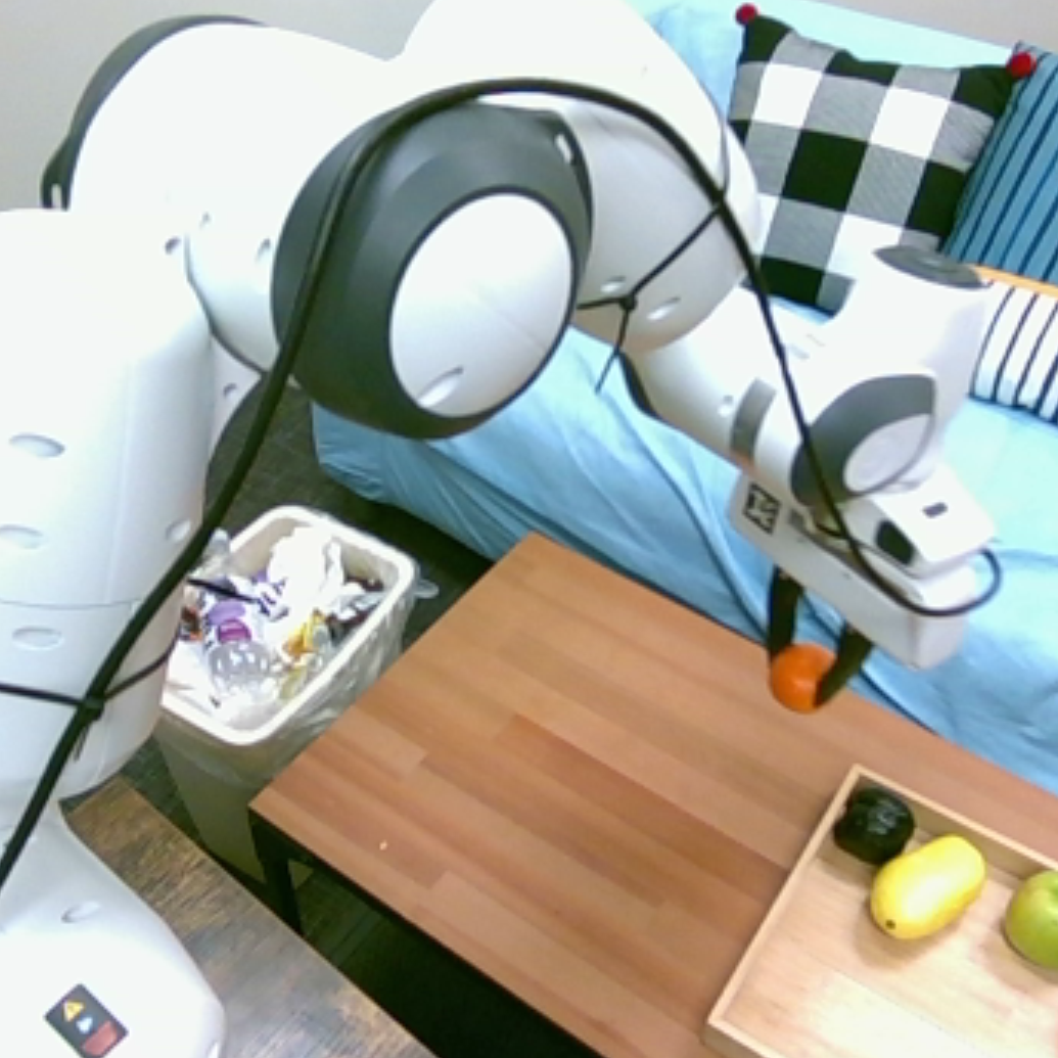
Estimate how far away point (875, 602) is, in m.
0.83
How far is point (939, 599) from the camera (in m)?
0.78
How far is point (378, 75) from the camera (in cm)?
39.6
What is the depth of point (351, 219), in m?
0.36
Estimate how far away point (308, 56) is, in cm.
40.5
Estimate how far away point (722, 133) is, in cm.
49.5
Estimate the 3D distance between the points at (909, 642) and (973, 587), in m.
0.05
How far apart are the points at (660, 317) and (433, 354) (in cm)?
18.8
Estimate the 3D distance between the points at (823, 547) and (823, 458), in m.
0.18
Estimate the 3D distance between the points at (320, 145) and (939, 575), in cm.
55.9
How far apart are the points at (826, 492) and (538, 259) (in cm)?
39.0
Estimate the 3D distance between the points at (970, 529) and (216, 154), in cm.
57.3
